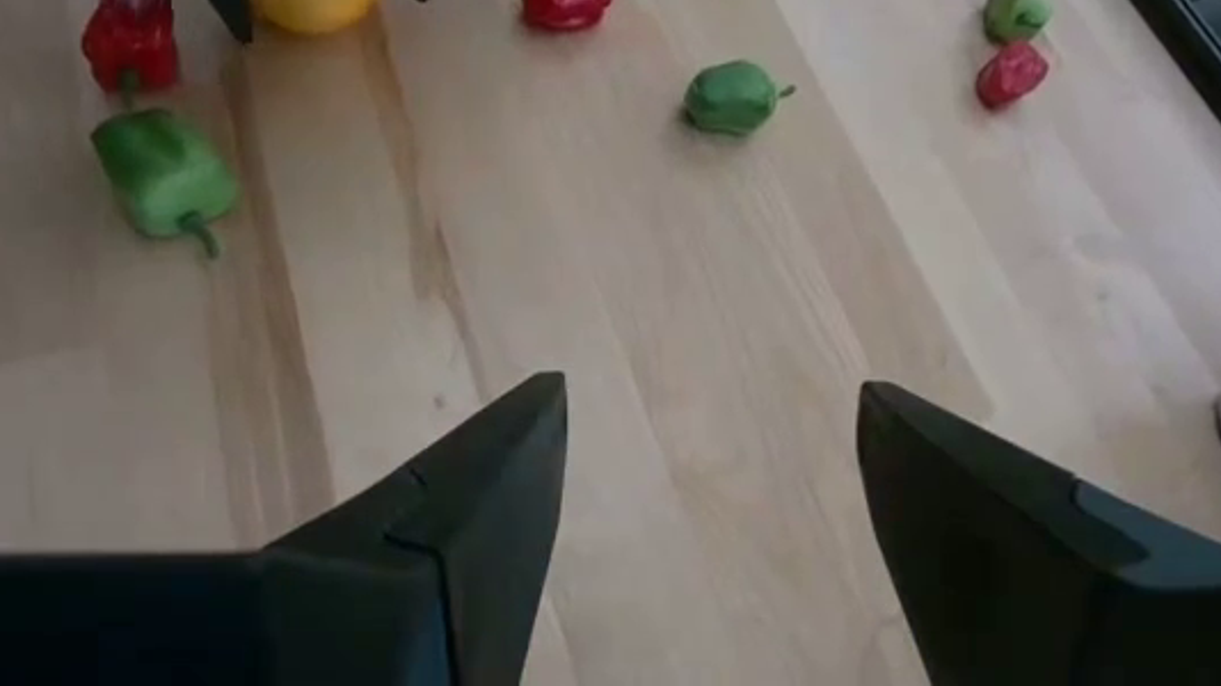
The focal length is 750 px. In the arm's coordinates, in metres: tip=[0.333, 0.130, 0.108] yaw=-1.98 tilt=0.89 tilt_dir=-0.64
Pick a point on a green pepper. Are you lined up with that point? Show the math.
Green pepper: at (177, 190)
Going straight down, the gripper lands at: (569, 543)
Error right in the image ≈ -0.117 m
Error up in the image ≈ 0.080 m
Image right, in the arm's axes = (cos(yaw), sin(yaw)) = (cos(-1.98), sin(-1.98)) = (-0.398, -0.917)
Image up, in the arm's axes = (-sin(yaw), cos(yaw)) = (0.917, -0.398)
Move = error right × image right + error up × image up = -0.117 × (-0.398, -0.917) + 0.080 × (0.917, -0.398) = (0.120, 0.075) m
Goal = tip + move = (0.333, 0.130) + (0.120, 0.075) = (0.453, 0.205) m
Length of the move = √(0.120² + 0.075²) = 0.142 m
Lined up (within 0.02 m)? 0.142 ≥ 0.02, so no
